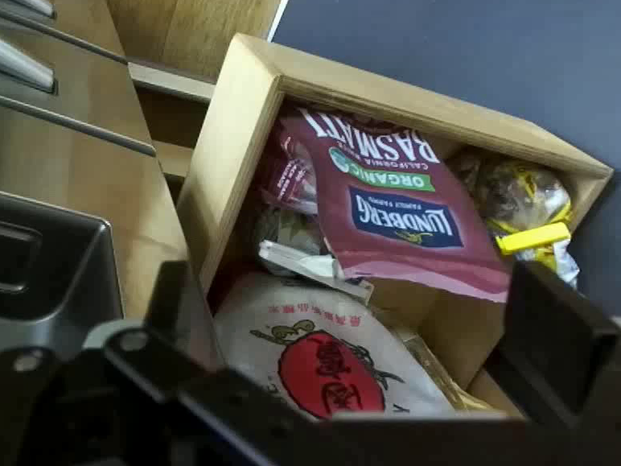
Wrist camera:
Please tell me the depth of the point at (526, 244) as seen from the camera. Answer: 52 centimetres.
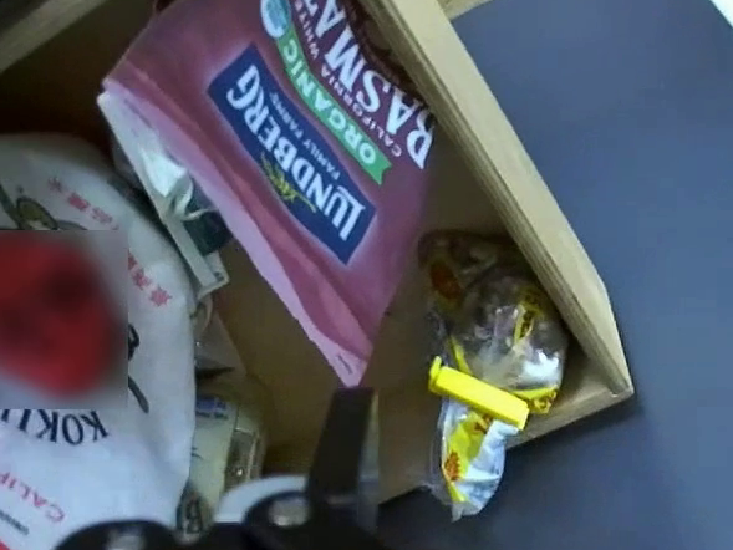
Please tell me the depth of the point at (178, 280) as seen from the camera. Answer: 45 centimetres.
